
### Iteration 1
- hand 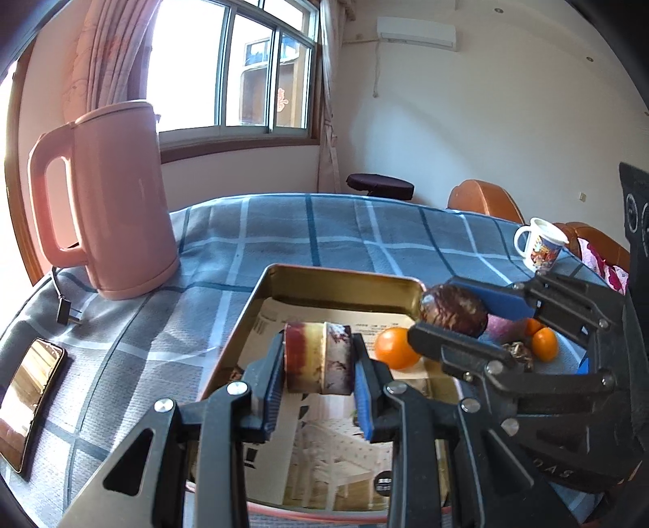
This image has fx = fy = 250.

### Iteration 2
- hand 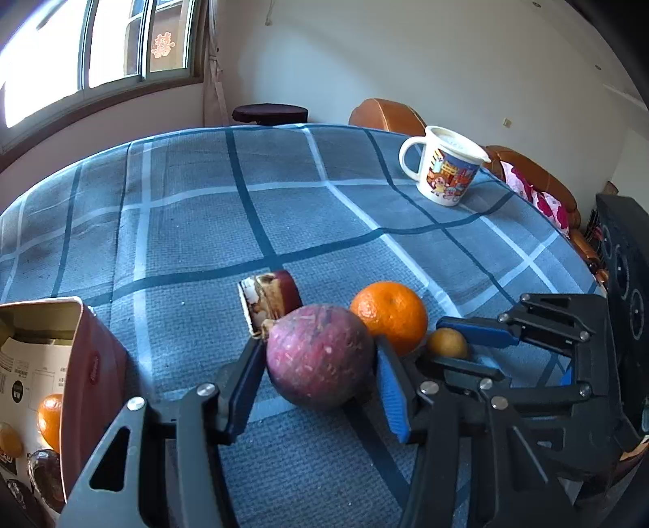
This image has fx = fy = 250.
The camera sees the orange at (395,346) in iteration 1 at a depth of 17.3 cm.
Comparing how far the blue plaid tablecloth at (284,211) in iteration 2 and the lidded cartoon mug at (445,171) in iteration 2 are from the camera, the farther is the lidded cartoon mug.
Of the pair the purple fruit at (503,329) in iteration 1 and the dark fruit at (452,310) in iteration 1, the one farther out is the purple fruit.
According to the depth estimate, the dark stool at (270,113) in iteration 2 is 150.7 cm from the camera.
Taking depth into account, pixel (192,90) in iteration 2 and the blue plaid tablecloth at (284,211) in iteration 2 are 205.3 cm apart.
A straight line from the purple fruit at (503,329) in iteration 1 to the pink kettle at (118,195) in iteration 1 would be 42.6 cm long.
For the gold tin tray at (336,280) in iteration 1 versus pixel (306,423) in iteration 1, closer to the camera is pixel (306,423) in iteration 1.
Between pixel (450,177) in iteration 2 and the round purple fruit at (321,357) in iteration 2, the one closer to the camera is the round purple fruit at (321,357) in iteration 2.
